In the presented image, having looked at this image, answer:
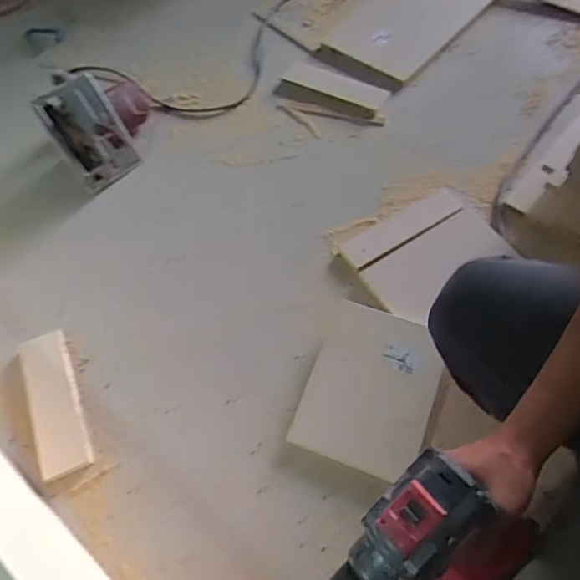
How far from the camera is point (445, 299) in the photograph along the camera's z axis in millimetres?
570

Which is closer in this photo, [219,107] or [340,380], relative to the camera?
[340,380]

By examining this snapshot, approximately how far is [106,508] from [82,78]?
2.827 feet

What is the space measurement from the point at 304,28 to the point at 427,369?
0.974 m

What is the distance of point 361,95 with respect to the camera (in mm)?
1166

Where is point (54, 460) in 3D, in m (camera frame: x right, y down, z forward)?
(-0.371, 0.269, 0.814)

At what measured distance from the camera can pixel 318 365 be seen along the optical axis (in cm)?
82.2

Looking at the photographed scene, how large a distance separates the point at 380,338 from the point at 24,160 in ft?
2.894

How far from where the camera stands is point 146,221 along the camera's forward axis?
1147mm

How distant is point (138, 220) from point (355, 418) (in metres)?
0.661

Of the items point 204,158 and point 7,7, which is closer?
point 204,158

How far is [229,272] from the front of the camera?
3.291 feet

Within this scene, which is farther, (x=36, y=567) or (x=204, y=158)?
(x=204, y=158)

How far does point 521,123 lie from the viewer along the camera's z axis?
108.6 centimetres

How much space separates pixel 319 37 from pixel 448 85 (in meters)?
0.355

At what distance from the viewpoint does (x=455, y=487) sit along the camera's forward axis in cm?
35.0

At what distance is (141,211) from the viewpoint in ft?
3.735

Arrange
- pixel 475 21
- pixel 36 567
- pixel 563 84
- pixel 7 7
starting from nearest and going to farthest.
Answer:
1. pixel 36 567
2. pixel 563 84
3. pixel 475 21
4. pixel 7 7

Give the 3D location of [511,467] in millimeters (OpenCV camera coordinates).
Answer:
(173, 139, 404)

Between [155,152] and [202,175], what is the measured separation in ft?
0.391

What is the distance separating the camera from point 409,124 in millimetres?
1148

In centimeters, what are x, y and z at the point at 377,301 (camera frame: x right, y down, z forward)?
(15.8, 2.0, 93.2)

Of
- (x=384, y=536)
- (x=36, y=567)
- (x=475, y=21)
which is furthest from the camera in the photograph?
(x=475, y=21)
